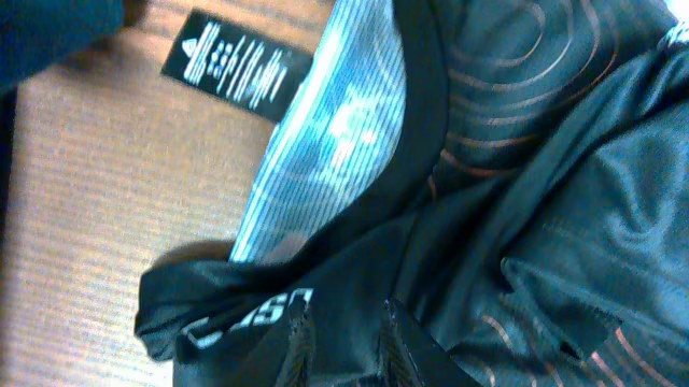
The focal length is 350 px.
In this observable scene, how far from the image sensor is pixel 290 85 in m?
0.136

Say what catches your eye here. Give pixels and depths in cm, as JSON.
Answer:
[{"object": "jersey", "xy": [538, 216], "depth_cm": 12.7}, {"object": "black neck label", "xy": [231, 65], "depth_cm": 13.5}]

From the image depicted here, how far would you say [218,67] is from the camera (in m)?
0.135

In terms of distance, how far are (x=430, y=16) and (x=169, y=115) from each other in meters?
0.111

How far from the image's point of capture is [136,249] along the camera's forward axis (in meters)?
0.134

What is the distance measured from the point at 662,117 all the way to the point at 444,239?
89 millimetres

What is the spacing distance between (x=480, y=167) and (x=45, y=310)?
17.8 centimetres

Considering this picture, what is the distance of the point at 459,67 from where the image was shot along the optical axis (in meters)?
0.141

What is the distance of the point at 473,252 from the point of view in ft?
0.421

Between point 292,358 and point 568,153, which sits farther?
point 568,153

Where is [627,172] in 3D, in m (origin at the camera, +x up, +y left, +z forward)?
(0.008, -0.100, 0.124)

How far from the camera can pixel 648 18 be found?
143 millimetres

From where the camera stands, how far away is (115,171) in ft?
0.442

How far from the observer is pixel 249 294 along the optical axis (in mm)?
126

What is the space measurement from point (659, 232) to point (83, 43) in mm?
213

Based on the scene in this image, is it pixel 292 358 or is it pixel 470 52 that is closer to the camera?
pixel 292 358

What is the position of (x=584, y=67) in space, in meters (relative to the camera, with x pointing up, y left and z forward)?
(0.052, -0.097, 0.141)
